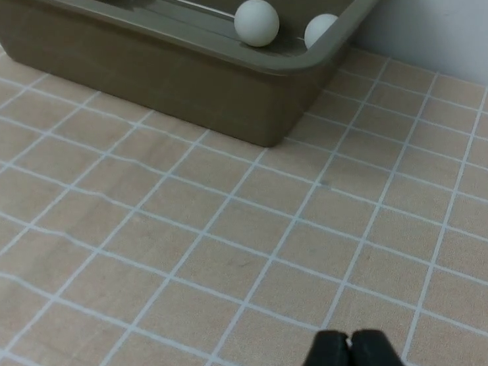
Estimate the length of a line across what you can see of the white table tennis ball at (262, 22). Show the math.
Physical span: about 4.0 cm
Edge pixels: (234, 22), (278, 22)
Span in the image = 278 - 234 = 44 px
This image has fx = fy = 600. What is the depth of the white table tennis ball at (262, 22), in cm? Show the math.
Depth = focal length * physical span / span in the image = 600 * 4.0 / 44 = 54.5 cm
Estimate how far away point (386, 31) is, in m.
0.562
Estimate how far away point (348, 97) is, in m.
0.513
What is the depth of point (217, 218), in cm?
39.1
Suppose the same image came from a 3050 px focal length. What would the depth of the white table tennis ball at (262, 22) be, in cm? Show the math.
Depth = focal length * physical span / span in the image = 3050 * 4.0 / 44 = 277.3 cm
